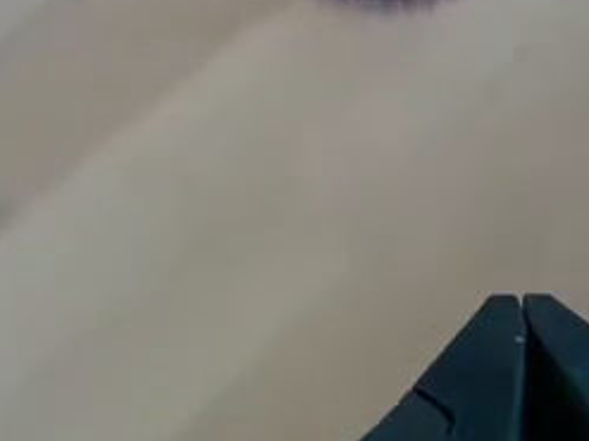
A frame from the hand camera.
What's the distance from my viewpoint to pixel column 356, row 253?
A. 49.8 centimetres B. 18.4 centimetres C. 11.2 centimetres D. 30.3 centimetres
D. 30.3 centimetres
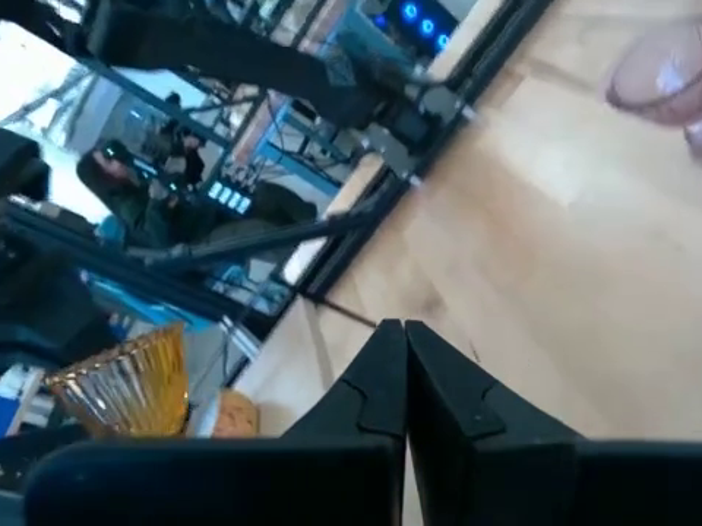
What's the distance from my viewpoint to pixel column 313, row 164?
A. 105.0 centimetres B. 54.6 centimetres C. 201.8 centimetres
C. 201.8 centimetres
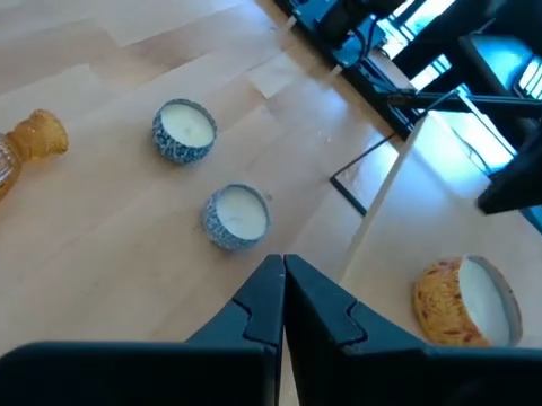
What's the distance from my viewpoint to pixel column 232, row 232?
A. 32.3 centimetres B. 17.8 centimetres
A. 32.3 centimetres
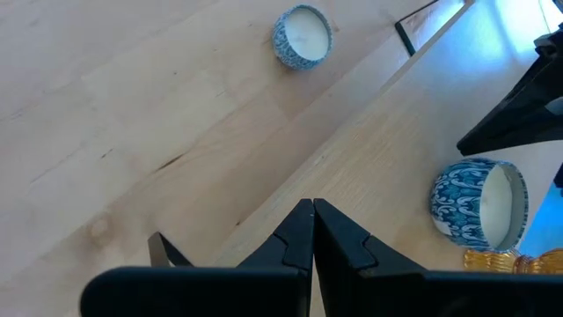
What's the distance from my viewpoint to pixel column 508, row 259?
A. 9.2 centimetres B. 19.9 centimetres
B. 19.9 centimetres
